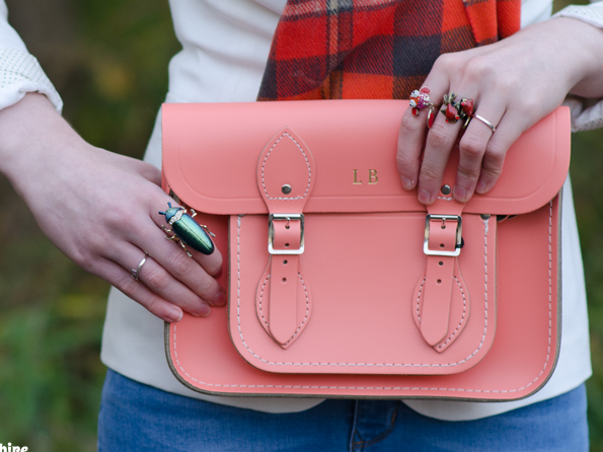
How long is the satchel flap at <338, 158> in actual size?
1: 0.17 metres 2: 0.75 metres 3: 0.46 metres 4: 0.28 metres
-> 4: 0.28 metres
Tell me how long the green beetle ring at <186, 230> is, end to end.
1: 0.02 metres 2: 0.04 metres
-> 2: 0.04 metres
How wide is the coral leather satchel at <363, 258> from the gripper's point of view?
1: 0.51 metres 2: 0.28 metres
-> 2: 0.28 metres
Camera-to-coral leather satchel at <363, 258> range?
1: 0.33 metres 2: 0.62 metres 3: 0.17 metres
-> 2: 0.62 metres
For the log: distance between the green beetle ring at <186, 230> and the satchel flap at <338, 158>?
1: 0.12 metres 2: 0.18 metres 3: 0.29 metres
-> 1: 0.12 metres
